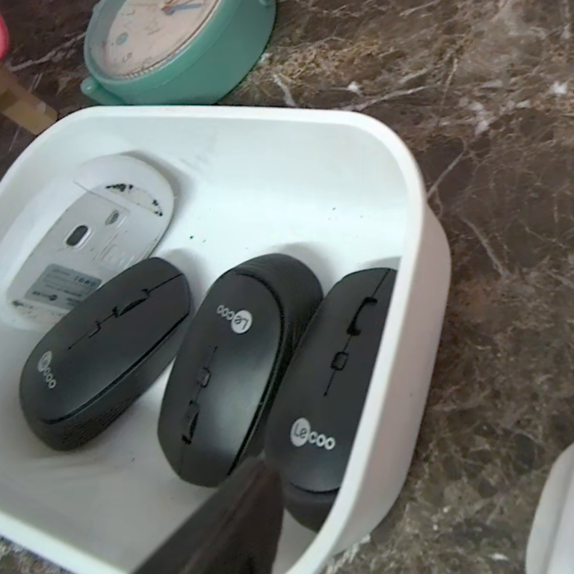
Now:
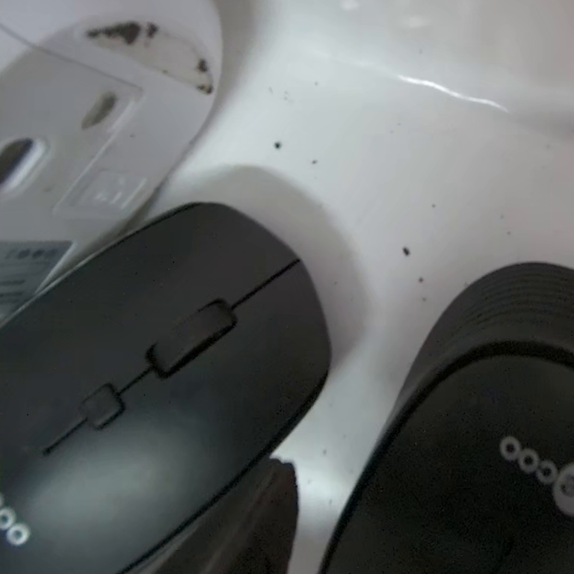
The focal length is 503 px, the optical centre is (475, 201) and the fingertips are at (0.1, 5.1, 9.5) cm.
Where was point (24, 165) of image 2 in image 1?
[83, 237]
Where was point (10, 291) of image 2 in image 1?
[74, 298]
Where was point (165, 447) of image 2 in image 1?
[112, 344]
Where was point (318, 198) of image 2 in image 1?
[203, 255]
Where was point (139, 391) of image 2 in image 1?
[107, 322]
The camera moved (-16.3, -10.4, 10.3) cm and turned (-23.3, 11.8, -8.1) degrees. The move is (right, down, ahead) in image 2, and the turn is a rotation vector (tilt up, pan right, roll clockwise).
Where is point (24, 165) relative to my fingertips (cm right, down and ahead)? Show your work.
In image 1: (83, 237)
Lens distortion: small
Corrected for the turn = (83, 237) rotated by (23.3, -11.8, 8.1) degrees = (-155, -78)
Shift in y = -78 - 165 = -243 px
Pixels from centre = -78 - 201 = -279 px
Depth = (focal length * move down - pixels from centre * move ahead) / shift = (503 * (-10.4) - (-279) * 10.3) / (-243) = (-5231.2 - (-2873.7)) / (-243) = -2357.5 / (-243) = 9.7 cm
Right of the camera = (x - centre x) * depth / focal length = (24 - 475) * 9.7 / 503 = -8.7 cm
Down from the camera = (y - centre y) * depth / focal length = (165 - 201) * 9.7 / 503 = -0.7 cm
From the fingertips = (right, down, depth) - fingertips = (-8.7, -0.7, 9.7) - (0.1, 5.1, 9.5) = (-8.8, -5.8, 0.2) cm
Between the fingers? no
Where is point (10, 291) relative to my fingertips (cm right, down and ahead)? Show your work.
In image 1: (74, 298)
Lens distortion: small
Corrected for the turn = (74, 298) rotated by (23.3, -11.8, 8.1) degrees = (-147, 6)
Shift in y = 6 - 291 = -285 px
Pixels from centre = 6 - 201 = -195 px
Depth = (focal length * move down - pixels from centre * move ahead) / shift = (503 * (-10.4) - (-195) * 10.3) / (-285) = (-5231.2 - (-2008.5)) / (-285) = -3222.7 / (-285) = 11.3 cm
Right of the camera = (x - centre x) * depth / focal length = (10 - 475) * 11.3 / 503 = -10.4 cm
Down from the camera = (y - centre y) * depth / focal length = (291 - 201) * 11.3 / 503 = 2.0 cm
From the fingertips = (right, down, depth) - fingertips = (-10.4, 2.0, 11.3) - (0.1, 5.1, 9.5) = (-10.5, -3.1, 1.8) cm
Between the fingers? no
